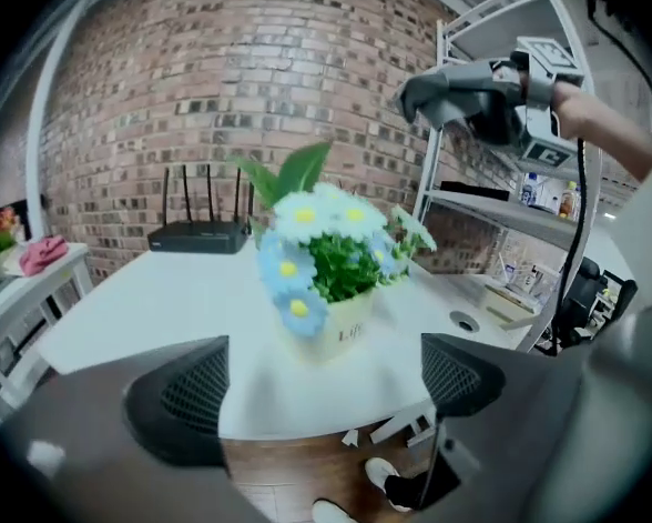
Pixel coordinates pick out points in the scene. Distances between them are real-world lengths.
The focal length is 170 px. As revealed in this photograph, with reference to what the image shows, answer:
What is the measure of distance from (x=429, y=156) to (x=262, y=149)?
65.6 centimetres

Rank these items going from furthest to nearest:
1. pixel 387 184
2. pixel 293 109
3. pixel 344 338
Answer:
pixel 387 184, pixel 293 109, pixel 344 338

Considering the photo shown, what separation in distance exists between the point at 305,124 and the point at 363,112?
0.226m

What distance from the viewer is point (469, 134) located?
57.6cm

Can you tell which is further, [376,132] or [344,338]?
[376,132]

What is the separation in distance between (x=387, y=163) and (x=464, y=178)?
0.495 metres

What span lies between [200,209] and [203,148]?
0.727ft

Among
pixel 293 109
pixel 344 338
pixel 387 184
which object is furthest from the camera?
pixel 387 184

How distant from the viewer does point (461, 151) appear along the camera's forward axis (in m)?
0.612

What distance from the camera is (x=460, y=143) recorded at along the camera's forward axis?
0.593m

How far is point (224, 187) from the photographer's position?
52.2 centimetres

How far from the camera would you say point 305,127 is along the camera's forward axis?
1.606 feet

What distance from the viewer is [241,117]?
1.414ft

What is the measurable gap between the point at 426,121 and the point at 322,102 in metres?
0.465

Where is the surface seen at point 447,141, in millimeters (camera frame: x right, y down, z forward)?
(576, -575, 582)

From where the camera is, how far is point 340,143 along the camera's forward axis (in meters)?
0.535

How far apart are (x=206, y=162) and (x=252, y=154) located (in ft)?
0.555

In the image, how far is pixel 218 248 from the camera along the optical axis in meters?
0.370

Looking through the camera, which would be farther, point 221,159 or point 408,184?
point 408,184

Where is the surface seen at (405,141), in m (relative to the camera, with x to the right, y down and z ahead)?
(0.326, -0.500, 0.563)

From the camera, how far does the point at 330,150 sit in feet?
1.768

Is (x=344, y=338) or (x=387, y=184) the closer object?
(x=344, y=338)

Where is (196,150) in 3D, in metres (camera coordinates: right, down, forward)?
(-0.460, -0.387, 0.442)
